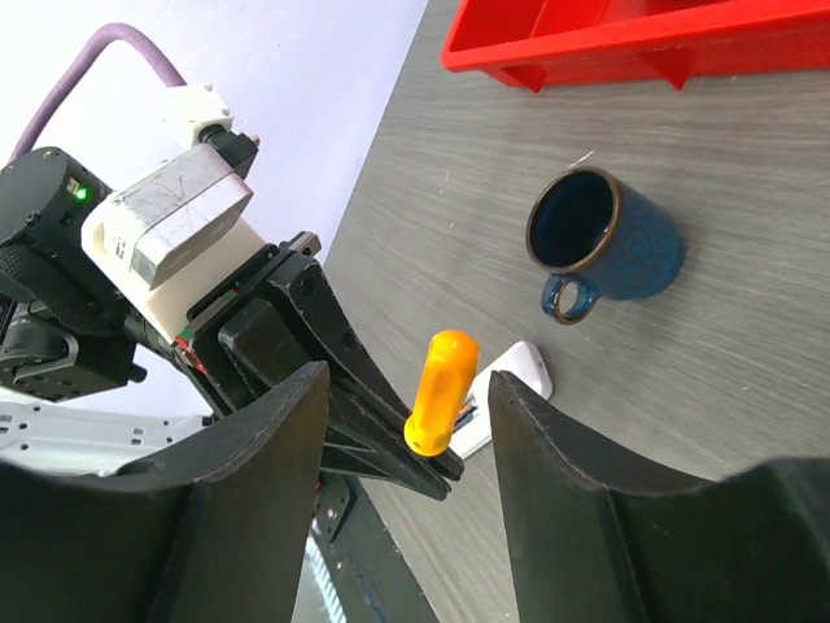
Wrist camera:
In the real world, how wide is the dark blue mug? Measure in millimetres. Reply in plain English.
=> 76 millimetres wide.
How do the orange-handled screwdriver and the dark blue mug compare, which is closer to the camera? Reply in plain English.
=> Closer: the orange-handled screwdriver
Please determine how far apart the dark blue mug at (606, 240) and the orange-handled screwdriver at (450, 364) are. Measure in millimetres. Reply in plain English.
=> Around 150 millimetres.
